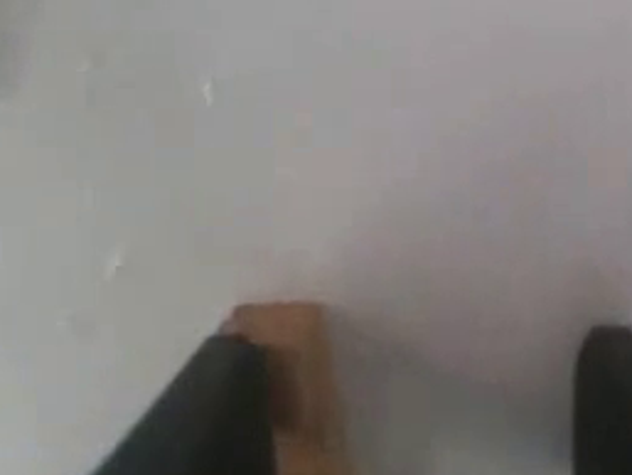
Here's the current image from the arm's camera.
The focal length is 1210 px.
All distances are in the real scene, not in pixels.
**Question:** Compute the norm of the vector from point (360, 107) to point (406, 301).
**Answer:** 20 mm

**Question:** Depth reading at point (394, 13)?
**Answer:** 111 mm

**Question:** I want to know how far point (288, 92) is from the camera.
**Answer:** 117 mm

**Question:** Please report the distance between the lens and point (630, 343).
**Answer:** 112 mm

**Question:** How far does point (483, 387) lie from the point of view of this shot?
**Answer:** 123 mm

